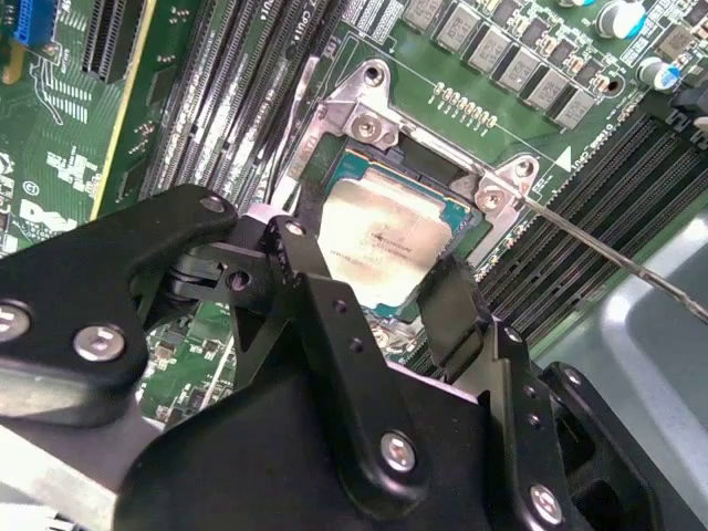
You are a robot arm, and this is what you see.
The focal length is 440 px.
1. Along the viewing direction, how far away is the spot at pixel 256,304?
107 millimeters
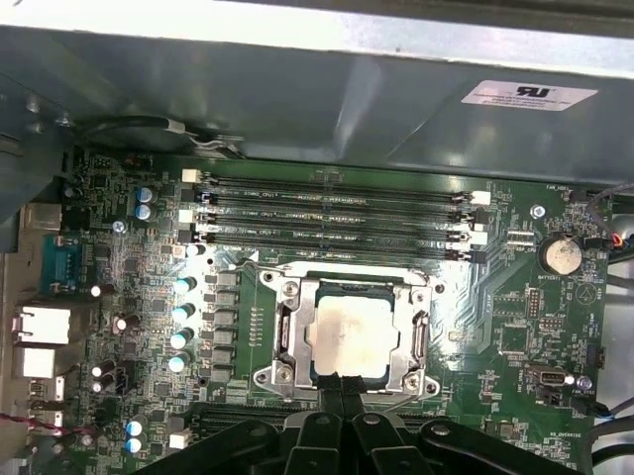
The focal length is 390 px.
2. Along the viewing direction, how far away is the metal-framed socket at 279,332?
212 millimeters
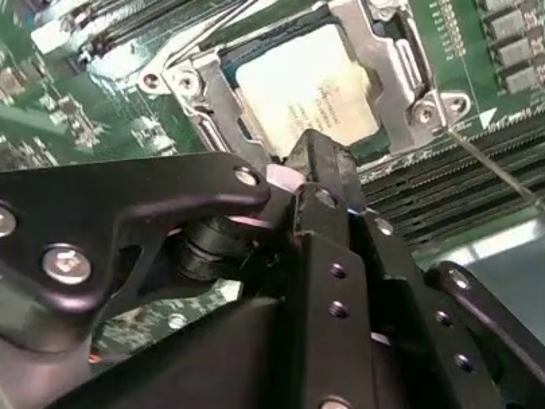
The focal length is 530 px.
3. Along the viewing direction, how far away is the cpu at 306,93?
181 millimeters
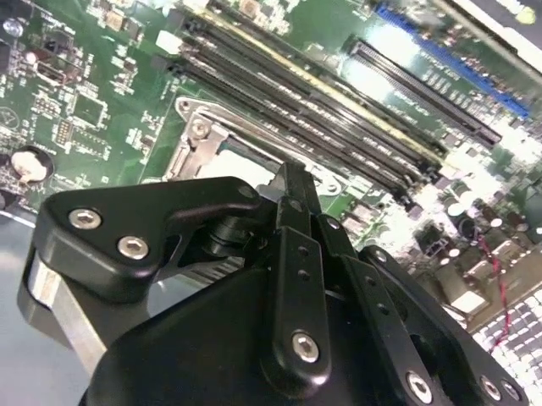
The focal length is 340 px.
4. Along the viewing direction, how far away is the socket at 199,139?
182 millimeters
